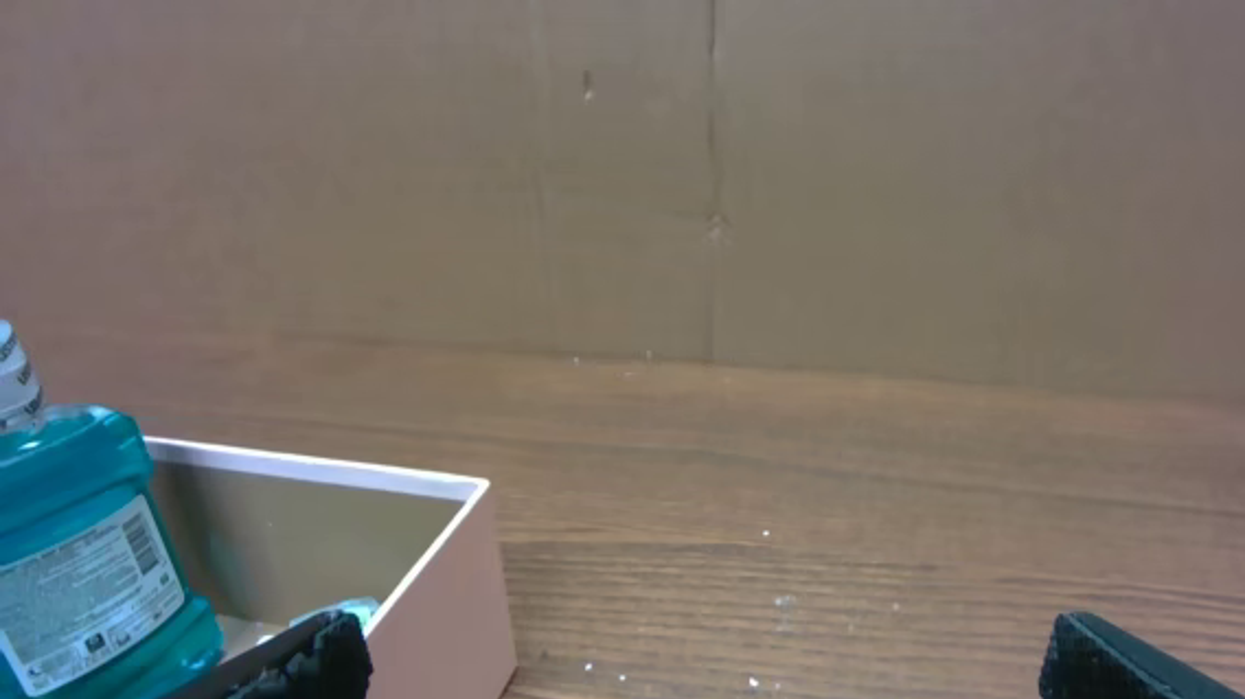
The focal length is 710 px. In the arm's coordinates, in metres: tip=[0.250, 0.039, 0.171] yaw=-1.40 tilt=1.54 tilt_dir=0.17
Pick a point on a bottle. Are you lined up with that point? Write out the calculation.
Bottle: pixel (110, 627)
Where the gripper would land if lowered vertically: below the image
Error right in the image ≈ -0.229 m
Error up in the image ≈ 0.135 m
Image right, in the arm's axes = (cos(yaw), sin(yaw)) = (cos(-1.40), sin(-1.40)) = (0.170, -0.985)
Image up, in the arm's axes = (-sin(yaw), cos(yaw)) = (0.985, 0.170)
Move = error right * image right + error up * image up = -0.229 * (0.170, -0.985) + 0.135 * (0.985, 0.170) = (0.094, 0.249) m
Goal = tip + move = (0.250, 0.039) + (0.094, 0.249) = (0.344, 0.288) m
Length of the move = sqrt(0.094^2 + 0.249^2) = 0.266 m
Lined up (within 0.02 m)? 0.266 >= 0.02, so no
